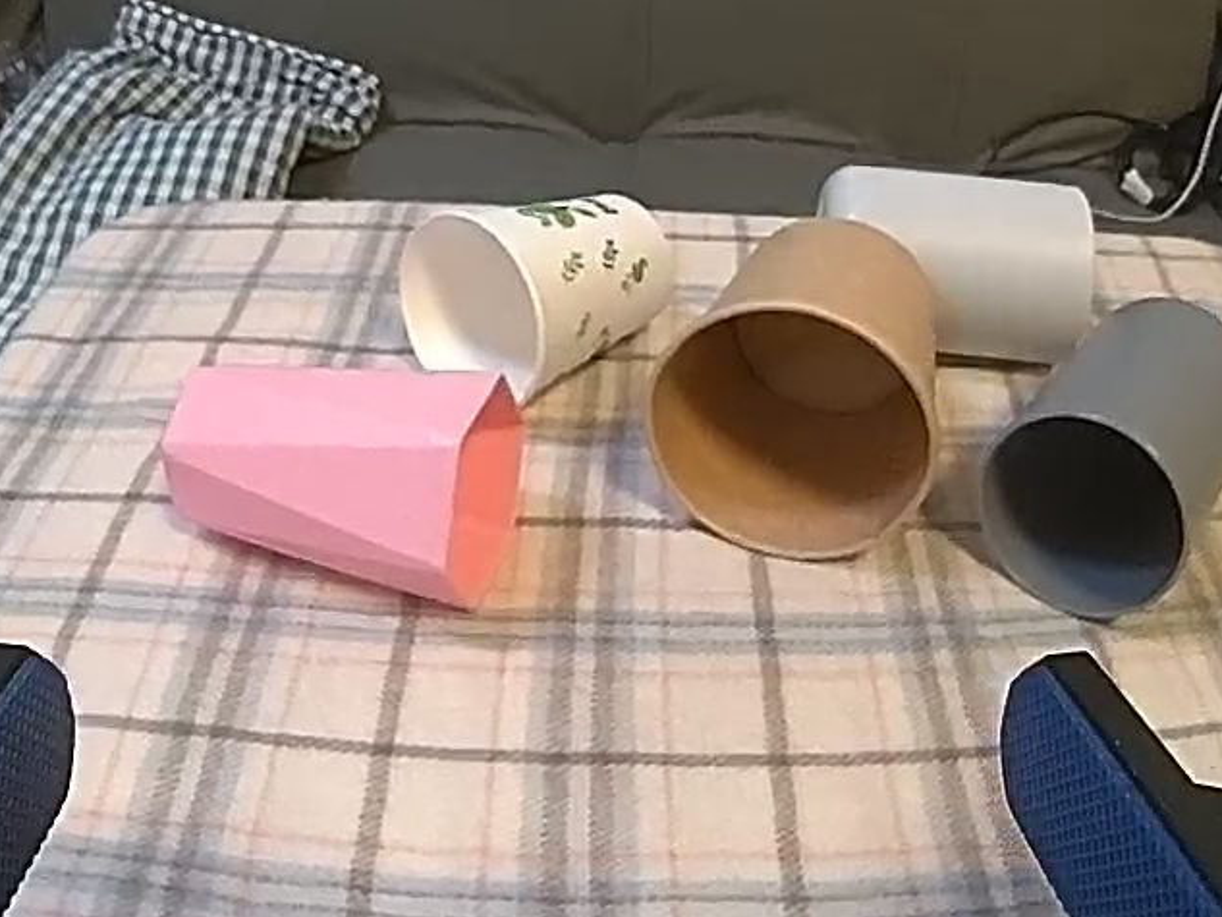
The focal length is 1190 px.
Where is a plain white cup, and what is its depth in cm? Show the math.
Position in the image: (966, 263)
Endpoints: (947, 353), (965, 176)
Span in the image = sqrt((965 - 947)^2 + (353 - 176)^2) = 178 px
True span: about 6.7 cm
Depth = focal length * true span / span in the image = 1190 * 6.7 / 178 = 44.8 cm
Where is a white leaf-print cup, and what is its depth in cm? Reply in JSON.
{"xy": [541, 292], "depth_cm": 38.4}
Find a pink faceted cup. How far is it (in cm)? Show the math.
Position in the image: (348, 485)
Endpoints: (330, 572), (349, 370)
Span in the image = sqrt((349 - 330)^2 + (572 - 370)^2) = 203 px
True span: about 5.7 cm
Depth = focal length * true span / span in the image = 1190 * 5.7 / 203 = 33.4 cm
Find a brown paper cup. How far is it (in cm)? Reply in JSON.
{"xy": [802, 389], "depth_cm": 40.1}
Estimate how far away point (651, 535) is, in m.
0.368
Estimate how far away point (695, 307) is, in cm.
48.0
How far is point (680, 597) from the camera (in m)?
0.346
